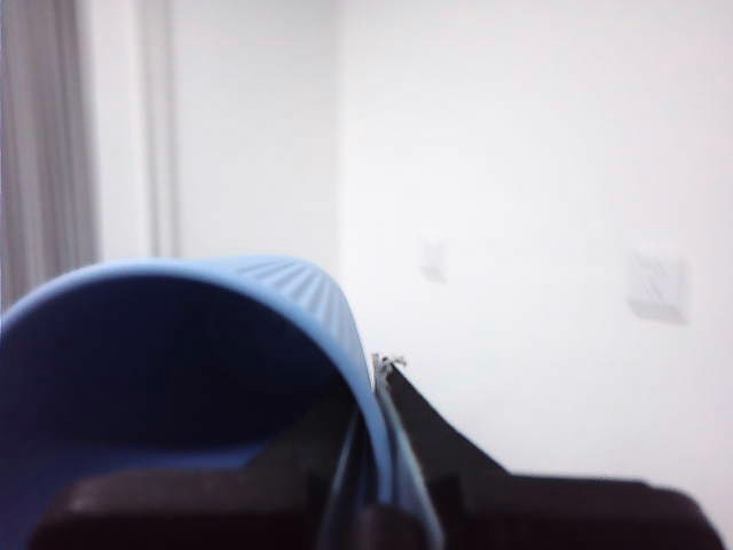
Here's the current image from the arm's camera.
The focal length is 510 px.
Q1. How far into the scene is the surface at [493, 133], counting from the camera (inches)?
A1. Estimated at 39.3 inches.

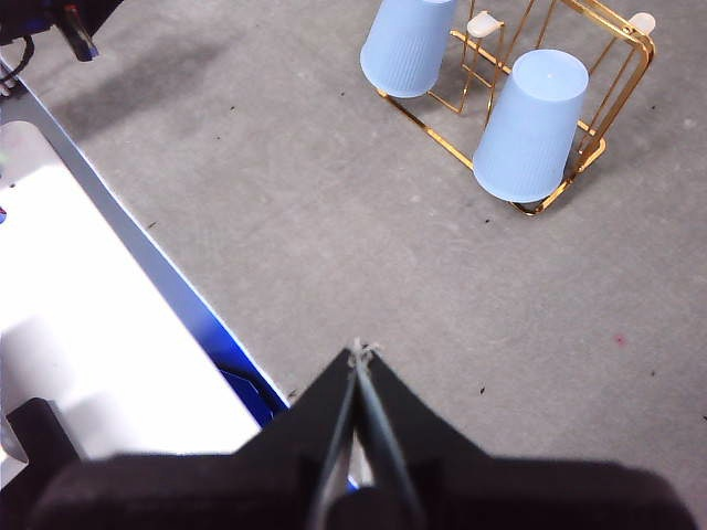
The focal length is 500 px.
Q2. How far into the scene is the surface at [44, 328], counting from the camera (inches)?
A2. Estimated at 17.5 inches.

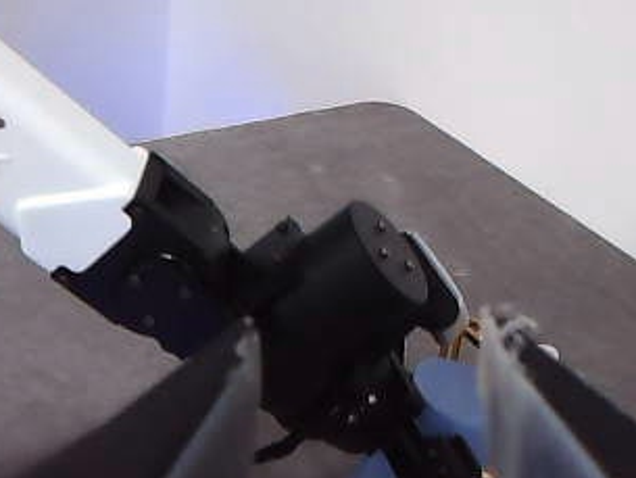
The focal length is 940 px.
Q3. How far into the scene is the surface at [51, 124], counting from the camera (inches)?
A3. Estimated at 15.5 inches.

